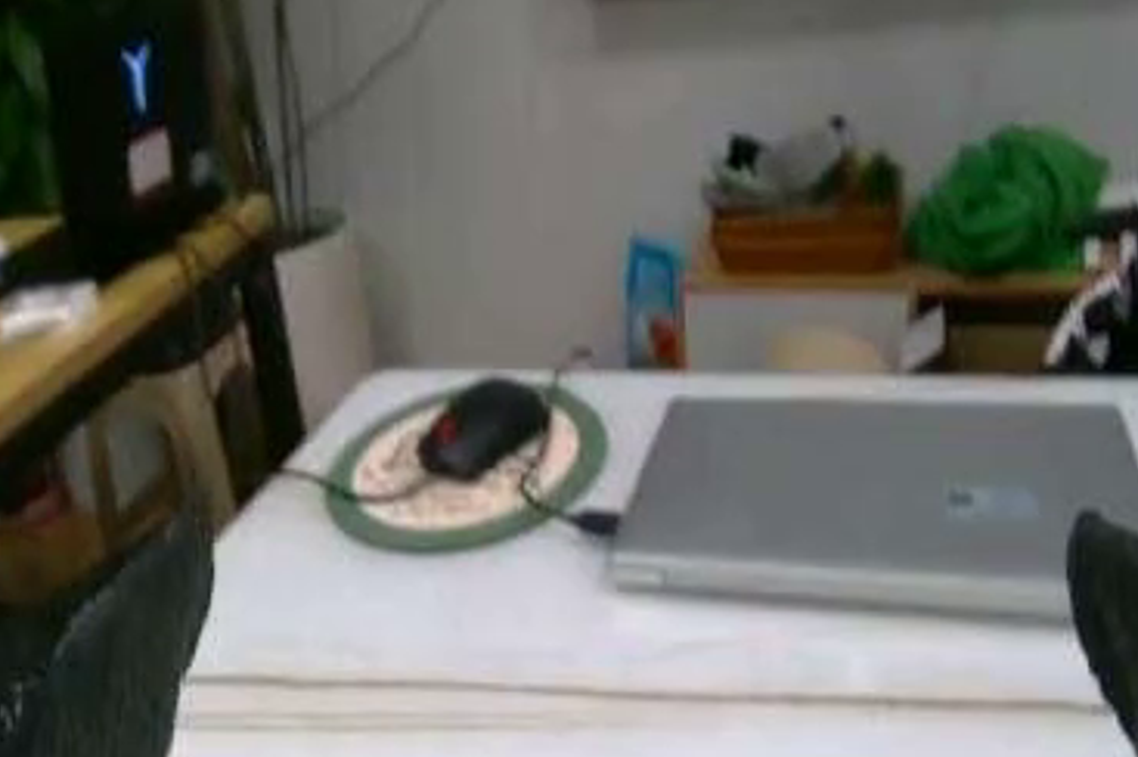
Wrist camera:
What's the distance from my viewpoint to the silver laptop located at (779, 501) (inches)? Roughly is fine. About 25 inches from the camera.
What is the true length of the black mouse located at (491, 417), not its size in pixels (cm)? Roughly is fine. Estimated 10 centimeters.
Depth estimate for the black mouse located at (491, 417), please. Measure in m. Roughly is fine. Depth: 0.79 meters.
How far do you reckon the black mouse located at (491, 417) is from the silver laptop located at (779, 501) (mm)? About 243 millimeters, straight-line.
